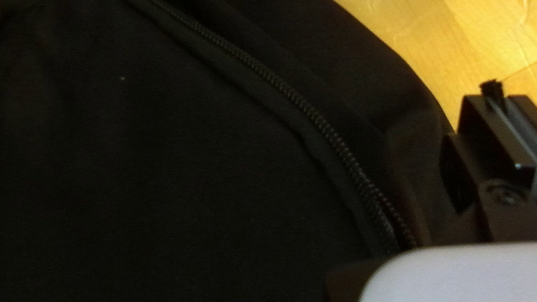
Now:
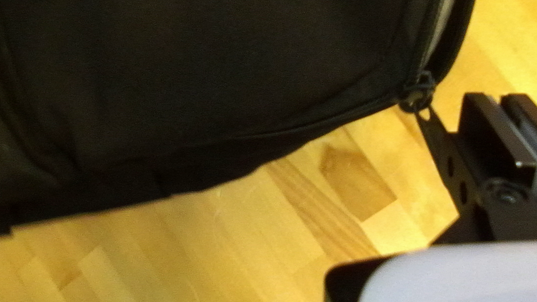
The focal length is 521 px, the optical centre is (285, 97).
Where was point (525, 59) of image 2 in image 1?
hidden
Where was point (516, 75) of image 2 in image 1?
hidden
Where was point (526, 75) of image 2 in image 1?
hidden
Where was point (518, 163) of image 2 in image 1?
on the gripper
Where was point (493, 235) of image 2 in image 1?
on the gripper
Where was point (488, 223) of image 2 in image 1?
on the gripper
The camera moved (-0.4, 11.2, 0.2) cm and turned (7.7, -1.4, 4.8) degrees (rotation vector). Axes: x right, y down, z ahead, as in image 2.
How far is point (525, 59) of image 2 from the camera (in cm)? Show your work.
Match in image 1: hidden, so can't triangulate
Depth by eye ≈ 26.3 cm
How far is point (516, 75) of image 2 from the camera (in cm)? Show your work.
Match in image 1: hidden, so can't triangulate
Depth by eye ≈ 26.5 cm
